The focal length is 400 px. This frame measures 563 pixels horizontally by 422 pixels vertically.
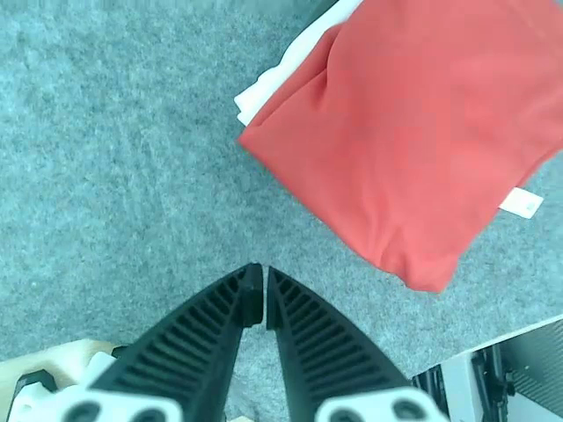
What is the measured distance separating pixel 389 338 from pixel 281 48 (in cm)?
22.1

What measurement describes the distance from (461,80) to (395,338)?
189 mm

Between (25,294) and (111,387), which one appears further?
(25,294)

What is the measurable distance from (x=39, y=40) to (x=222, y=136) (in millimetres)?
116

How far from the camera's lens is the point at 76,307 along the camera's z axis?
0.245 meters

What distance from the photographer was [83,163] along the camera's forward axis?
24.0 cm

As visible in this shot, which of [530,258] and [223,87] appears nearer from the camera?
[223,87]

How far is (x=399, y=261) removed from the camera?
23.3 cm

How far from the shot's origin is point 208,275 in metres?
0.255

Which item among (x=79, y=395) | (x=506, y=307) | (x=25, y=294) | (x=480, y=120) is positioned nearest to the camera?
(x=79, y=395)

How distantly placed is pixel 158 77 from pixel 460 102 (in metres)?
0.177

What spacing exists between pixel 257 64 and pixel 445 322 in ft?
0.789

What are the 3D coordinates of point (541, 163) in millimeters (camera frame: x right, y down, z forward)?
(141, -27, 224)

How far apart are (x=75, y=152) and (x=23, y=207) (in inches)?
1.72

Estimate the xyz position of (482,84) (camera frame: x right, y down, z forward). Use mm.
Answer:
(102, -68, 213)

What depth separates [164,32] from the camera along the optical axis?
24.4cm

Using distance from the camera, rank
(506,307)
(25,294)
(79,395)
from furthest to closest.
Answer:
1. (506,307)
2. (25,294)
3. (79,395)

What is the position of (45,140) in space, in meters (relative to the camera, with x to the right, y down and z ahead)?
(-0.144, -0.042, 0.234)

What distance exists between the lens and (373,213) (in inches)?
8.91

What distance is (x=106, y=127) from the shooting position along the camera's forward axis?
0.241 metres

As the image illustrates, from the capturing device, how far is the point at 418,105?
21.3cm

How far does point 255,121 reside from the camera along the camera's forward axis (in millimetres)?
218

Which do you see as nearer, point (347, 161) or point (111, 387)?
point (111, 387)
